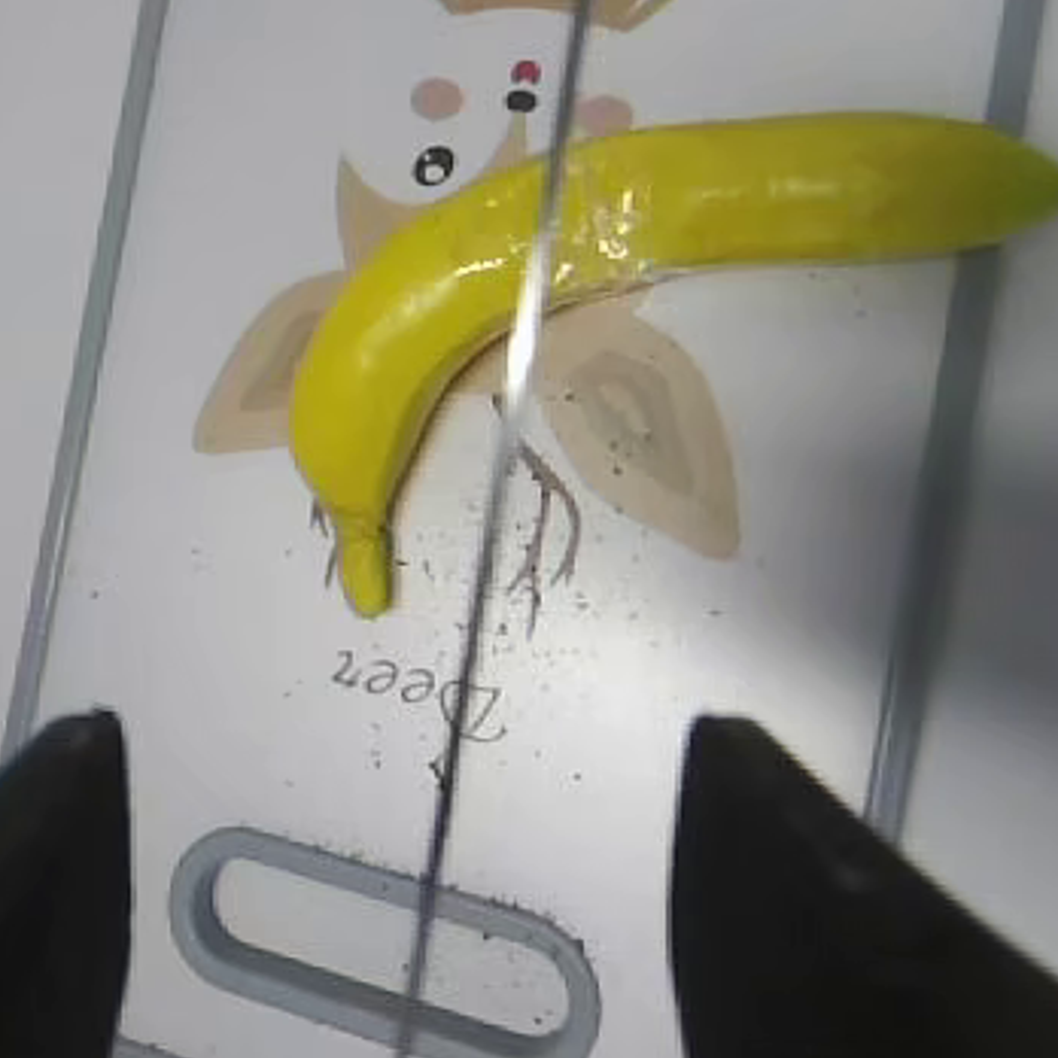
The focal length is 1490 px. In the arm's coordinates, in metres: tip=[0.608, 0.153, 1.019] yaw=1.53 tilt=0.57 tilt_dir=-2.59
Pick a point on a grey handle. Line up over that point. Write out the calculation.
Grey handle: pixel (494, 1053)
Where the gripper would land: (736, 682)
Offset right in the image: about -0.058 m
Offset up in the image: about -0.089 m
Image right, in the arm's axes = (cos(yaw), sin(yaw)) = (cos(1.53), sin(1.53)) = (0.041, 0.999)
Image up, in the arm's axes = (-sin(yaw), cos(yaw)) = (-0.999, 0.041)
Move = offset right * image right + offset up * image up = -0.058 * (0.041, 0.999) + (-0.089) * (-0.999, 0.041) = (0.087, -0.062) m
New position = tip + move = (0.608, 0.153) + (0.087, -0.062) = (0.695, 0.091) m
Length of the move = sqrt(0.087^2 + (-0.062)^2) = 0.107 m
Already lined up (within 0.02 m)? 0.107 >= 0.02, so no
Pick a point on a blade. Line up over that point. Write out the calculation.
Blade: pixel (527, 323)
Where the gripper would land: (736, 682)
Offset right in the image: about -0.042 m
Offset up in the image: about 0.081 m
Image right, in the arm's axes = (cos(yaw), sin(yaw)) = (cos(1.53), sin(1.53)) = (0.041, 0.999)
Image up, in the arm's axes = (-sin(yaw), cos(yaw)) = (-0.999, 0.041)
Move = offset right * image right + offset up * image up = -0.042 * (0.041, 0.999) + 0.081 * (-0.999, 0.041) = (-0.083, -0.039) m
New position = tip + move = (0.608, 0.153) + (-0.083, -0.039) = (0.525, 0.114) m
Length of the move = sqrt((-0.083)^2 + (-0.039)^2) = 0.092 m
Already lined up (within 0.02 m)? 0.092 >= 0.02, so no
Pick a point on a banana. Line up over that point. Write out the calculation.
Banana: pixel (810, 186)
Where the gripper would land: (736, 682)
Offset right in the image: about 0.021 m
Offset up in the image: about 0.105 m
Image right, in the arm's axes = (cos(yaw), sin(yaw)) = (cos(1.53), sin(1.53)) = (0.041, 0.999)
Image up, in the arm's axes = (-sin(yaw), cos(yaw)) = (-0.999, 0.041)
Move = offset right * image right + offset up * image up = 0.021 * (0.041, 0.999) + 0.105 * (-0.999, 0.041) = (-0.104, 0.025) m
New position = tip + move = (0.608, 0.153) + (-0.104, 0.025) = (0.504, 0.178) m
Length of the move = sqrt((-0.104)^2 + 0.025^2) = 0.107 m
Already lined up (within 0.02 m)? 0.107 >= 0.02, so no
